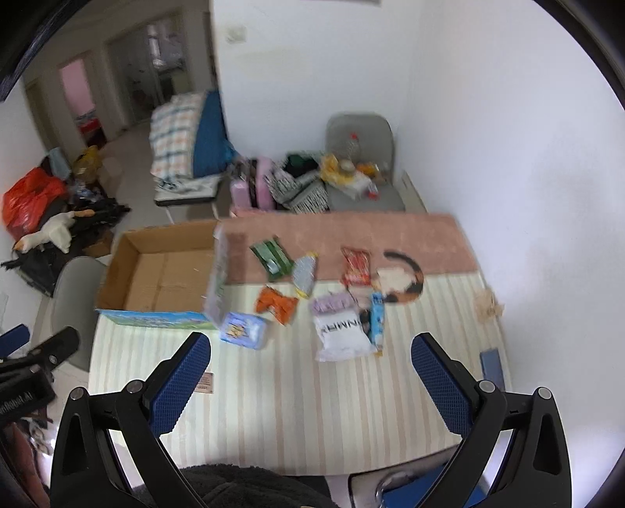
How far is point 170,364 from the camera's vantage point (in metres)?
0.078

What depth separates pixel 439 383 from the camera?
0.078 metres

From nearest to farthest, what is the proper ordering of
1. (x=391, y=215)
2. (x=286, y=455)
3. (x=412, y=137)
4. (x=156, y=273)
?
(x=286, y=455) < (x=156, y=273) < (x=391, y=215) < (x=412, y=137)

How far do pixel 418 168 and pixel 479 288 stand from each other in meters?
0.679

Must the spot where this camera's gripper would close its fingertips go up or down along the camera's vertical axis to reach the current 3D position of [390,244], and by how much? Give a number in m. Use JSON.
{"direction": "up", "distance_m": 0.095}

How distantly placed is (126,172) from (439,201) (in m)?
3.169

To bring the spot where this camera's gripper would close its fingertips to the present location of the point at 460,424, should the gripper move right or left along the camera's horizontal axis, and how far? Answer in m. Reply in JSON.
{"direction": "right", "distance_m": 0.052}

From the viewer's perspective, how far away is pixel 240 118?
113.6cm

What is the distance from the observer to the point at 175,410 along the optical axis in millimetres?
70

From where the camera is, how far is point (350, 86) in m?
0.985

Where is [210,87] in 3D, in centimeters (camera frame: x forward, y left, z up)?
(287.9, 159.7, 285.7)

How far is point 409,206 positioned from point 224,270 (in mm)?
983

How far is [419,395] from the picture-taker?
45.3cm

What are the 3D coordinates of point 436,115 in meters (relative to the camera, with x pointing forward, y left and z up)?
(0.763, -0.533, 0.619)

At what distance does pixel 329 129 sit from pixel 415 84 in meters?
0.549

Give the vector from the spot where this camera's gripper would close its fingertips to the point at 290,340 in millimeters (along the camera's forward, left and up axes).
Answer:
(401, 44, -138)

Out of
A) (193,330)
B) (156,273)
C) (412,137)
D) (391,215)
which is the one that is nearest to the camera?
(193,330)

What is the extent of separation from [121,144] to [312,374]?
4348 millimetres

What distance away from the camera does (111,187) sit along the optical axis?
2.008m

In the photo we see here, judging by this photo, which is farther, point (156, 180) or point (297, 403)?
point (156, 180)

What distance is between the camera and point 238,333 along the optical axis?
50.6 cm

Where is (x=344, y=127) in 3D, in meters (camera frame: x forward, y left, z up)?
(1.160, -0.191, 0.743)

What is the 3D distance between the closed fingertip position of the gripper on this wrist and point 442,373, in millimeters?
74

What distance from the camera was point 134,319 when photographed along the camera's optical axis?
1.520 ft

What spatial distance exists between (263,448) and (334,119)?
1419 millimetres

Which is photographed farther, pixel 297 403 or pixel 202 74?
pixel 202 74

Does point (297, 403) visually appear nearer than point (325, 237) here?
Yes
